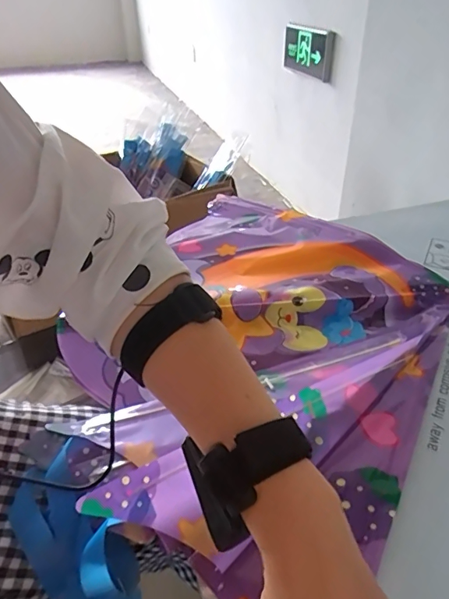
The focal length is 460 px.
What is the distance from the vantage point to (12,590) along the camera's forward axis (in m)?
0.353

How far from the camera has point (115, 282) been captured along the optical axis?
276 mm

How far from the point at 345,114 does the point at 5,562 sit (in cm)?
141.7

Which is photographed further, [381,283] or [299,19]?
[299,19]

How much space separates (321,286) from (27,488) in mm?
423

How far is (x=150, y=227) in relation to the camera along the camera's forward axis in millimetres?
290

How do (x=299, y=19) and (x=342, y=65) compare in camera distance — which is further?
(x=299, y=19)

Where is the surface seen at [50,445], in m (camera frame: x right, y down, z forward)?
(-0.163, 0.137, 0.430)

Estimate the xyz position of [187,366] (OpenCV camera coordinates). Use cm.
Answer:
(-2.2, 4.0, 27.1)

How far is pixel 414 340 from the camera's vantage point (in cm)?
54.5

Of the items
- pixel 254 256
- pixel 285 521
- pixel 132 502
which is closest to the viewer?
pixel 285 521

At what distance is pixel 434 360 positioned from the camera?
0.535 m

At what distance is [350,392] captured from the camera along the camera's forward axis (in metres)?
0.476

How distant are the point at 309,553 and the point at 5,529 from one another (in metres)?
0.269

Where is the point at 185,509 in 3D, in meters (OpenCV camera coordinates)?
(-0.031, 0.163, 0.356)

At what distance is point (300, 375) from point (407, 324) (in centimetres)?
17.0

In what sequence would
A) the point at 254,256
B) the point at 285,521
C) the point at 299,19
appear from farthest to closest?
the point at 299,19 → the point at 254,256 → the point at 285,521

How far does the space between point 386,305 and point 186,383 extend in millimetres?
408

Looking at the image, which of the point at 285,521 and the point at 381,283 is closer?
the point at 285,521

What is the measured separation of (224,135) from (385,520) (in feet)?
8.786

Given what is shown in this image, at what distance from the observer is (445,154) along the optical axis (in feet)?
3.490

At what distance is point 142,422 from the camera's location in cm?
45.3

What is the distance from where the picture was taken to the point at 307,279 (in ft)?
2.152
